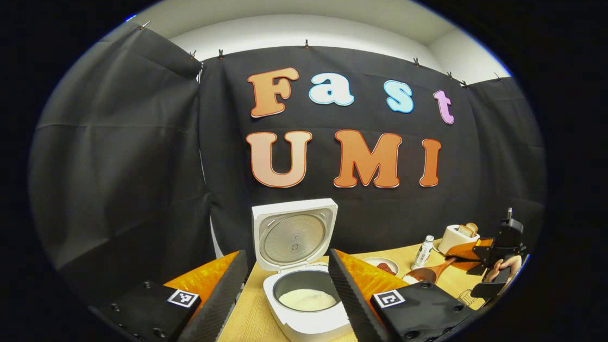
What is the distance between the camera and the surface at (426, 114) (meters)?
Maybe 0.787 m.
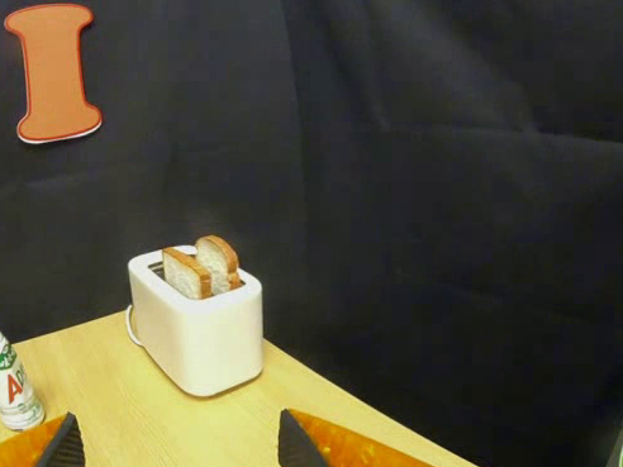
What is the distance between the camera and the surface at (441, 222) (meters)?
Maybe 0.738 m.
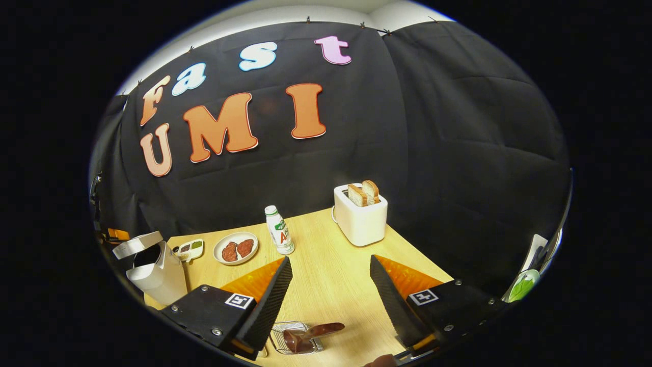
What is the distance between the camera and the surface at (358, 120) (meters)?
Maybe 0.726 m.
